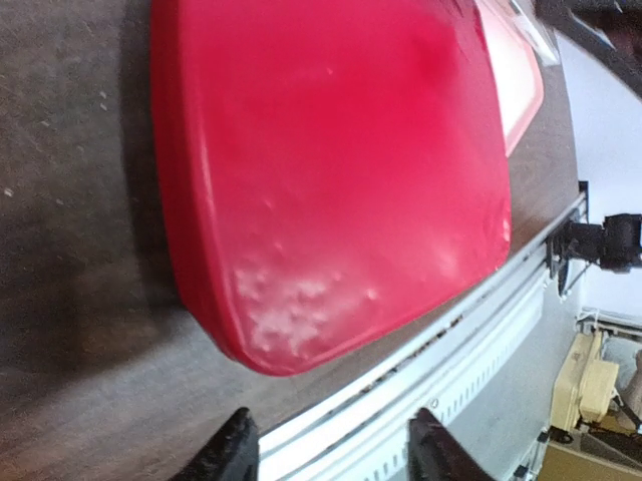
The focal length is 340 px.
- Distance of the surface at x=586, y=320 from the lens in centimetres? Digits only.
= 63.3
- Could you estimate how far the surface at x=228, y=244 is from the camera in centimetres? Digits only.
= 9.0
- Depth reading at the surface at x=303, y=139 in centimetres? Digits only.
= 10.2
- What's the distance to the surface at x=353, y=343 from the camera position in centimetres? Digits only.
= 12.0
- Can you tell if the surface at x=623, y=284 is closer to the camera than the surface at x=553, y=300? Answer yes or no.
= No
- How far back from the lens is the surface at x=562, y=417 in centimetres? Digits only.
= 58.6
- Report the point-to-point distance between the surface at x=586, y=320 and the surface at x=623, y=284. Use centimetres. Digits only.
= 12.8
